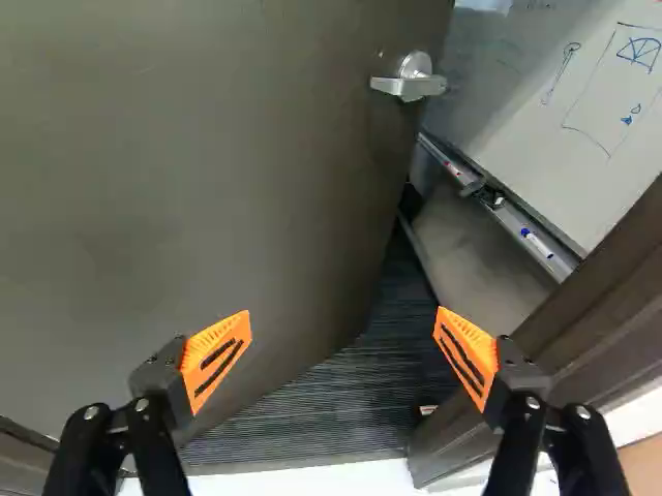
The estimated distance from the point at (347, 37) to the door @ (208, 186) is thirty-three centimetres.
The point at (198, 141) sits thirty-six centimetres from the camera.
Between the point at (305, 251) and the door @ (208, 186), the more distant from the lens is the point at (305, 251).
The point at (347, 37) lies at roughly thirty-eight centimetres from the camera.
Checking the point at (182, 245) against the point at (334, 381), the one with less depth is the point at (182, 245).
The point at (334, 381) and the point at (198, 141) sit about ninety-seven centimetres from each other.
From where the picture was taken, the point at (232, 176) is about forty-two centimetres away.
In camera coordinates, the point at (338, 362) has a depth of one hundred eight centimetres.
